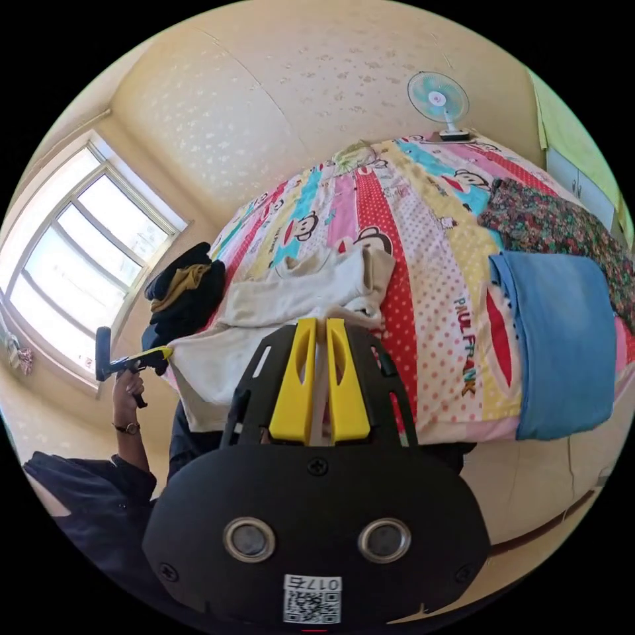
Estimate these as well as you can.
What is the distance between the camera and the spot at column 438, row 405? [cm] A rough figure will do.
22
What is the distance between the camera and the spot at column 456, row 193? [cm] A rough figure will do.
39
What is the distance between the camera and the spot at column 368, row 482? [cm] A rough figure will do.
4
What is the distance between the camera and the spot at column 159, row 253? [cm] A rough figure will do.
145
